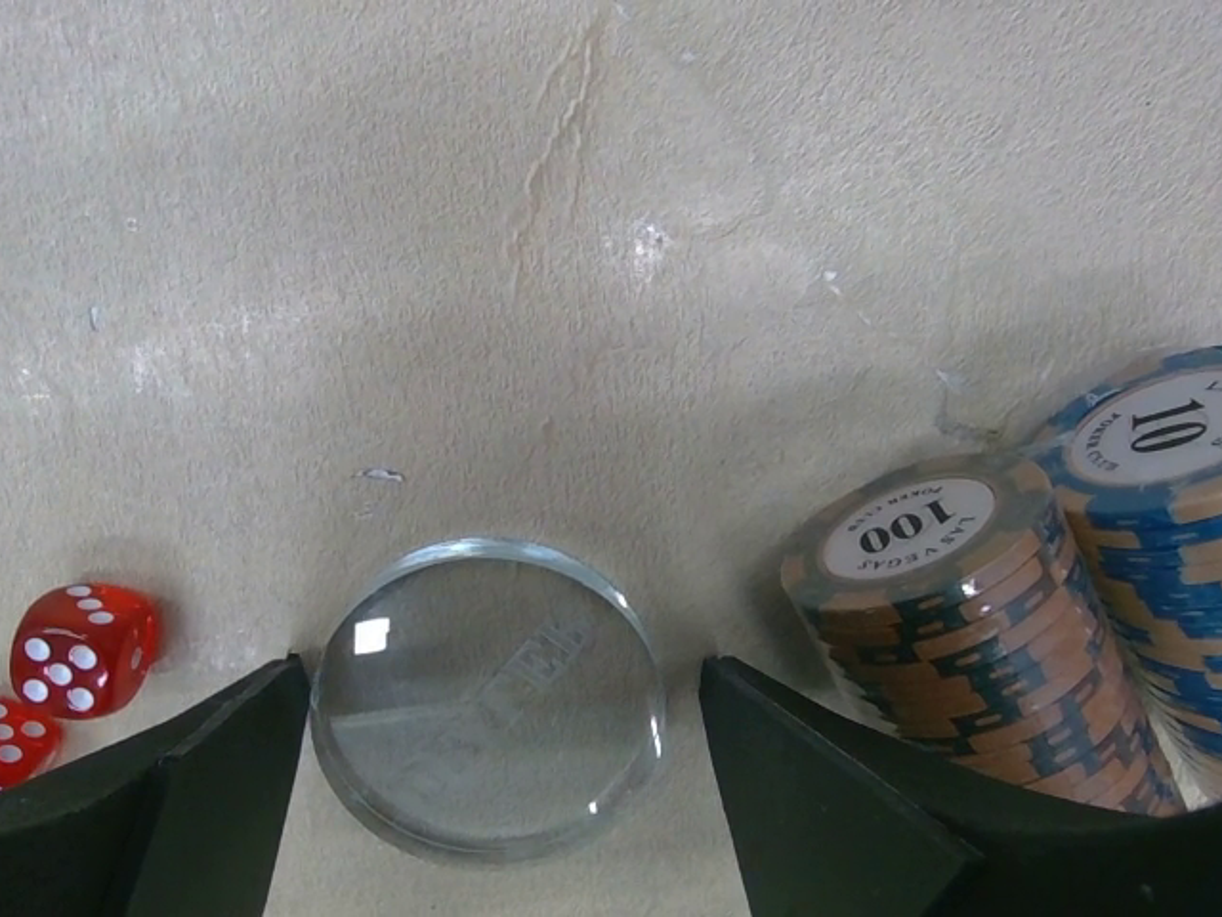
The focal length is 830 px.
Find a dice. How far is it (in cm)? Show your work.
Position in the image: (83, 658)
Endpoints: (14, 641), (154, 661)
Size in pixels = √((154 − 14)² + (661 − 641)²) = 141 px
Real size ≈ 2.2 cm
Distance = focal length × real size / size in pixels = 830 × 2.2 / 141 = 13.0 cm
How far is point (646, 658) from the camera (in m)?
0.150
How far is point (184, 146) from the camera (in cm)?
13.0
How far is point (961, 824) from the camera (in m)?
0.067
